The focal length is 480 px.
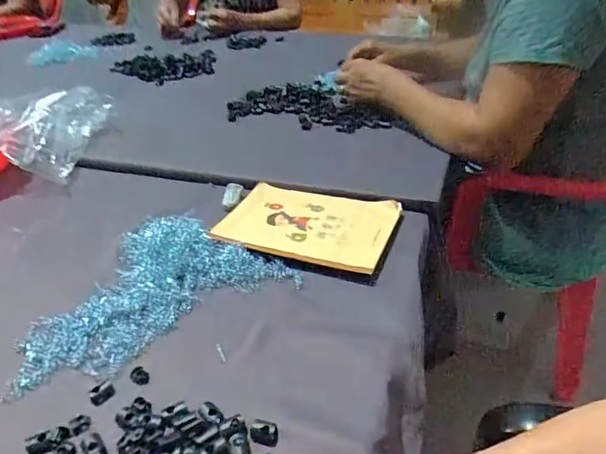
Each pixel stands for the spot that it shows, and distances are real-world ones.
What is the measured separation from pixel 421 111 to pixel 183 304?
1.634 feet

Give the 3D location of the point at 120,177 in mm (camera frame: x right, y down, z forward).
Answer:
(-292, -80, 768)

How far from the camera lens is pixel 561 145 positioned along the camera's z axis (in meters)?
0.760

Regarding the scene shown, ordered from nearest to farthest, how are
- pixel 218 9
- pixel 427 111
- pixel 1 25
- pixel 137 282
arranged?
pixel 137 282 → pixel 427 111 → pixel 218 9 → pixel 1 25

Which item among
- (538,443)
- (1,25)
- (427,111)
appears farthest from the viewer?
(1,25)

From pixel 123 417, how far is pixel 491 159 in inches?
25.49

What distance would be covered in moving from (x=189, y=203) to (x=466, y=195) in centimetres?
44.5

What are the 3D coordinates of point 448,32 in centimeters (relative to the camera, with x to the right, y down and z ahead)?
(70.5, -94.6, 229.5)

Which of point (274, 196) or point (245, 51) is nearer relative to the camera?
point (274, 196)

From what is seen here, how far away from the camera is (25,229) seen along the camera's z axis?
662 millimetres

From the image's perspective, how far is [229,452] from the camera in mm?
364

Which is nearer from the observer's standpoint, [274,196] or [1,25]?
[274,196]

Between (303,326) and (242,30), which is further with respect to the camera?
(242,30)

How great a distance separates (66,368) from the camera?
449mm

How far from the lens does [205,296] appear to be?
51.7cm

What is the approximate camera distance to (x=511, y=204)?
0.754m

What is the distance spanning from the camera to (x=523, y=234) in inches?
30.63

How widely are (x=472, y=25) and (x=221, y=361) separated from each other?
2.470 m

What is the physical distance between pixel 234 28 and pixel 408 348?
4.215 feet

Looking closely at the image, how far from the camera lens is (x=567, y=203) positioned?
741 millimetres

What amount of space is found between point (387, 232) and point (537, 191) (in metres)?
0.312

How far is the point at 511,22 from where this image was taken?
63.5 cm

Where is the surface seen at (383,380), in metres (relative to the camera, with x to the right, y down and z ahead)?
(0.071, 0.137, 0.422)
